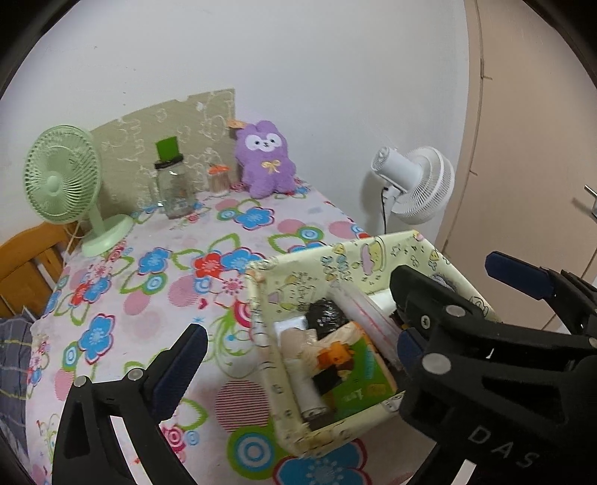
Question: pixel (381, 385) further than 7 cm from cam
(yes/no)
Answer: Yes

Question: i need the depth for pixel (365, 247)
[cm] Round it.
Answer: 23

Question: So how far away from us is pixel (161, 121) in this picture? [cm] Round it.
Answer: 44

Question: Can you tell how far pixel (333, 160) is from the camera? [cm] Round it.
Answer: 72

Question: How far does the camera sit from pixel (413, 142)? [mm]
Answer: 784

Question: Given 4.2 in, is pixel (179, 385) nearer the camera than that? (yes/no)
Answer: Yes

